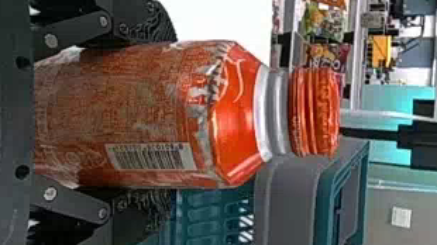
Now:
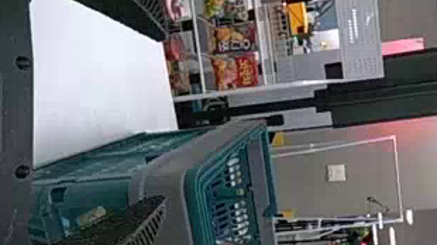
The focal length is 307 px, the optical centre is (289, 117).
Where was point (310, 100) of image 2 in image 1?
[392, 134]
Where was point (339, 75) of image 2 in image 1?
[428, 113]
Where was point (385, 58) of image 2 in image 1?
out of view
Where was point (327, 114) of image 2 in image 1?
[407, 152]
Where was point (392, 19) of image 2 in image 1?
out of view
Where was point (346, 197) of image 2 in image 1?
out of view
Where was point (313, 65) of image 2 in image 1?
[398, 98]
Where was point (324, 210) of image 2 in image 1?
out of view
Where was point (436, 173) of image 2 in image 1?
out of view
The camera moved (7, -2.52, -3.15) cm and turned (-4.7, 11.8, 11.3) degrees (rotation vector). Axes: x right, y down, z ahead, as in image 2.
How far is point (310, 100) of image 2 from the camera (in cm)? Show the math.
In image 1: (392, 134)
Lens distortion: small
Corrected for the turn = (392, 134) rotated by (4.7, -11.8, -11.3) degrees = (325, 95)
Shift in x = 325 - 310 = 15 px
Pixels from centre = 325 - 289 = 36 px
Depth = (focal length * move right - pixels from centre * move ahead) / shift = (307 * 7 - 36 * (-3.15)) / 15 = (2149 - (-113.4)) / 15 = 2262.4 / 15 = 150.8 cm
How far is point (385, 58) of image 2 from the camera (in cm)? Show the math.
In image 1: out of view, so can't triangulate
Depth by eye: about 155.3 cm
